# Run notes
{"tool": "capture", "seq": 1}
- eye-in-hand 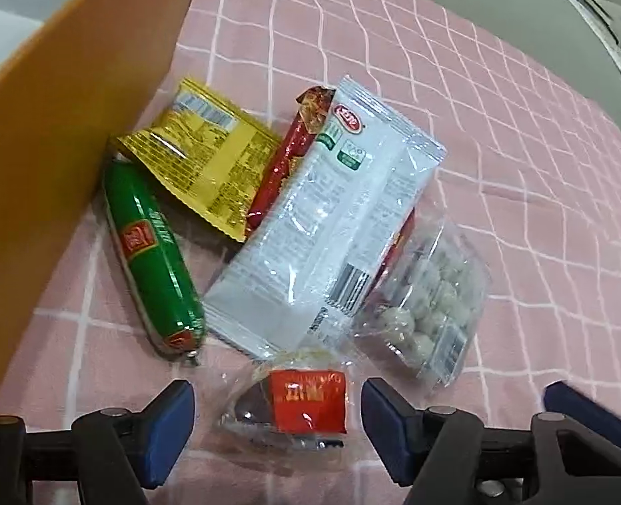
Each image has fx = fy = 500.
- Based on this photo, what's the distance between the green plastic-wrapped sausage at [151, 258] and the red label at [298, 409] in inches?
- 3.2 inches
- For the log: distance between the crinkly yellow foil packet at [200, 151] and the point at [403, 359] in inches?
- 4.9 inches
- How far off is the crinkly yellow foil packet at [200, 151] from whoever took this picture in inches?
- 8.4 inches
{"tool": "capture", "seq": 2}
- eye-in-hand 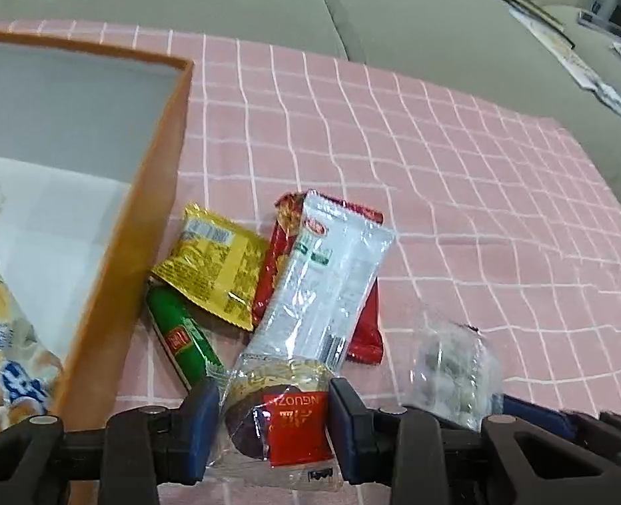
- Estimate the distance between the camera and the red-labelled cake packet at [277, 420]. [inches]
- 5.3 inches
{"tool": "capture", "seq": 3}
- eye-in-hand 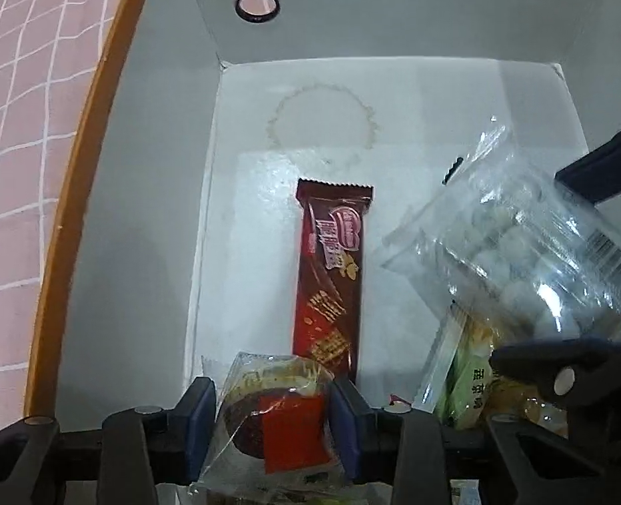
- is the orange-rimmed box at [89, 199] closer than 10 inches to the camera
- Yes
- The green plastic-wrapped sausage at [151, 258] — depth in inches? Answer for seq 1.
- 7.1 inches
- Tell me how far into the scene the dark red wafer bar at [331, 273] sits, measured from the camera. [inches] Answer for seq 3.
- 8.3 inches
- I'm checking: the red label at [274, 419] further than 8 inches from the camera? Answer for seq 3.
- No
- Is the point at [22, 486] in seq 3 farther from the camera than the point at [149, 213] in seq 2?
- No
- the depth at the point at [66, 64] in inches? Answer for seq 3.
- 11.5 inches
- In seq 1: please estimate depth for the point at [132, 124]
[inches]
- 8.8 inches
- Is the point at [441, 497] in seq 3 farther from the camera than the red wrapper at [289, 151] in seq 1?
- No
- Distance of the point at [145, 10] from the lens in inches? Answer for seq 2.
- 21.2 inches
